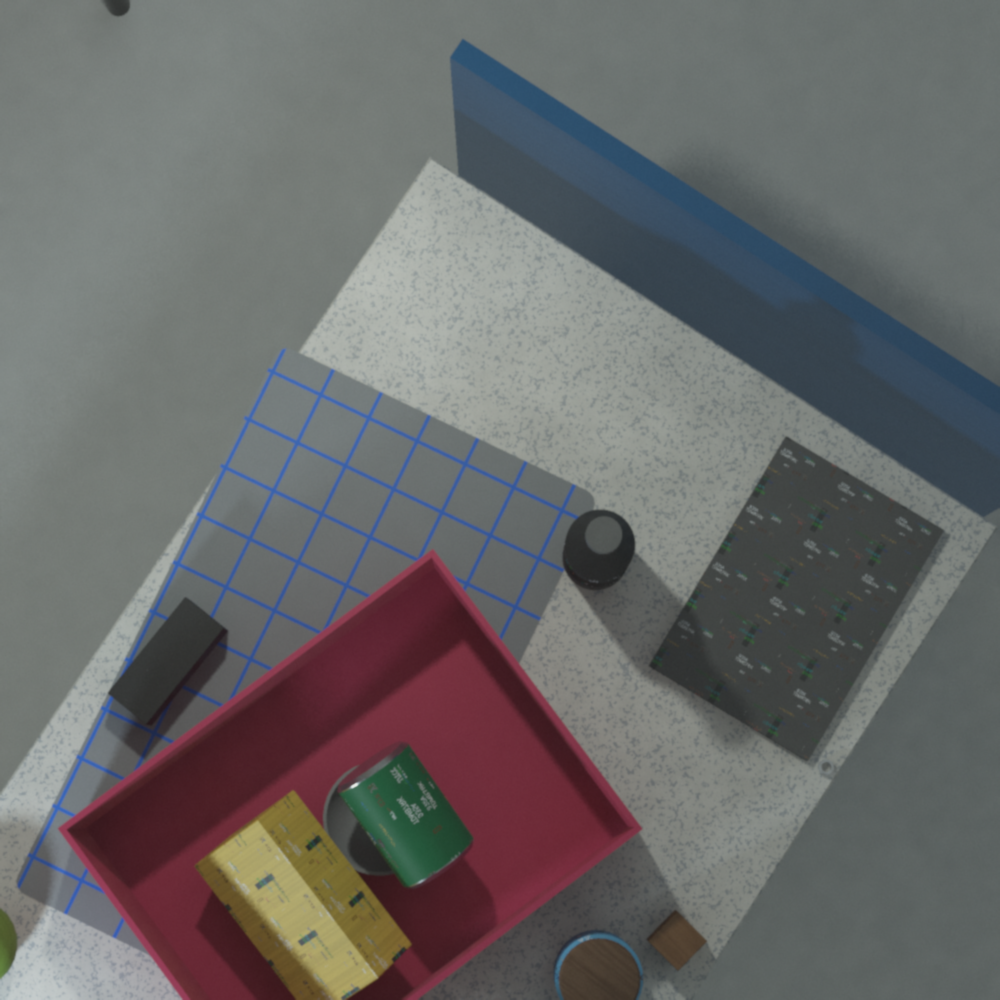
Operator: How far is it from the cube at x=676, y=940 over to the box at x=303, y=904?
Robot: 0.33 metres
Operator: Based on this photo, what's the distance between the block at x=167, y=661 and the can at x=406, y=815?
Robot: 0.26 metres
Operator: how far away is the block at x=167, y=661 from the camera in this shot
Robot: 2.62 metres
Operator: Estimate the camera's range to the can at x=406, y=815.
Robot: 2.54 metres
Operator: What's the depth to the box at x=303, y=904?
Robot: 2.54 metres
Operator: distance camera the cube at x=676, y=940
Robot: 2.60 metres
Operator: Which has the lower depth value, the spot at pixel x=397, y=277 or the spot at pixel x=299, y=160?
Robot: the spot at pixel x=397, y=277
